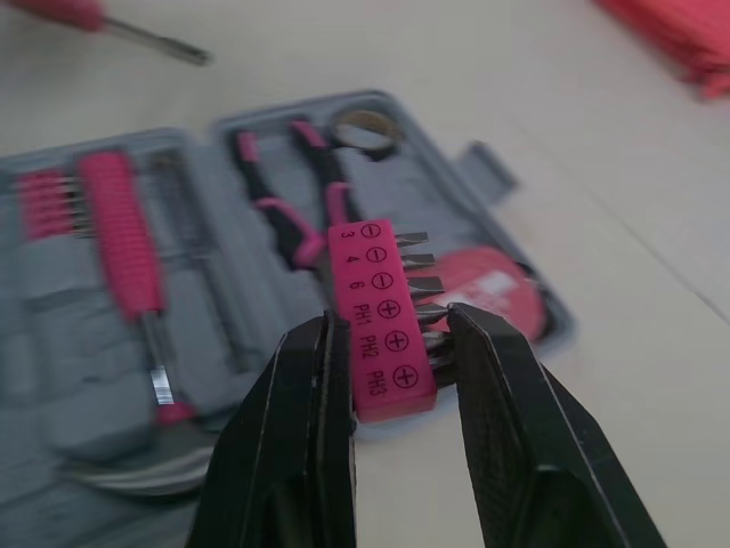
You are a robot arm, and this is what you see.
**Question:** What depth does the camera see the spot at (676, 18) at in centimeters?
**Answer:** 41.9 centimeters

**Question:** Where along the depth axis is the pink bit holder at (379, 323), counting from the camera in centimeters?
**Answer:** 9.7 centimeters

**Question:** In this image, which is closer: the spot at (446, 370) or the spot at (468, 260)?
**Answer:** the spot at (446, 370)

**Question:** Nearer to camera: the spot at (507, 376), or the spot at (169, 357)?
**Answer:** the spot at (507, 376)

**Question:** Let me know the depth of the spot at (487, 293). Answer in centimeters.
**Answer:** 19.0 centimeters

**Question:** The spot at (319, 365): more than 4.6 centimeters from the lens or not? Write 1 for yes and 0 for no.
**Answer:** 1

**Question:** What is the distance between the pink bit holder at (379, 323) and the spot at (468, 260), measured point to point in centimeters?
**Answer:** 11.2 centimeters

